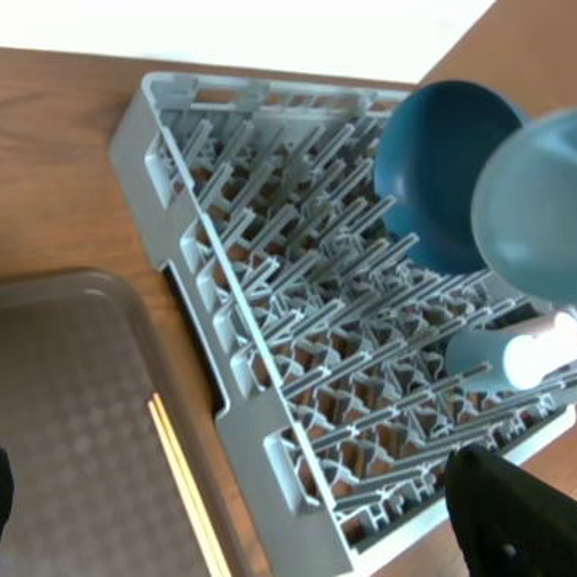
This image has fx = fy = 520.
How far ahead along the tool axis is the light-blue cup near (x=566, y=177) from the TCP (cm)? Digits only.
25

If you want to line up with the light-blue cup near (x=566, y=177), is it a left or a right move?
right

